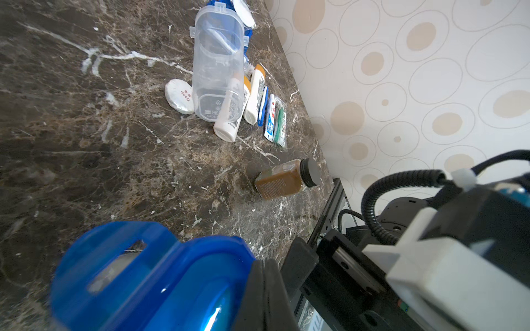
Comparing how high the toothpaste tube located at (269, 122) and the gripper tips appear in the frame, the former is higher.
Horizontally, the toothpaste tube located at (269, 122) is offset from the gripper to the right.
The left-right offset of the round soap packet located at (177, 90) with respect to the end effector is 11 cm left.
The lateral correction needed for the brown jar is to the right.
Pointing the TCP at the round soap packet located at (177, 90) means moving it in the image up.
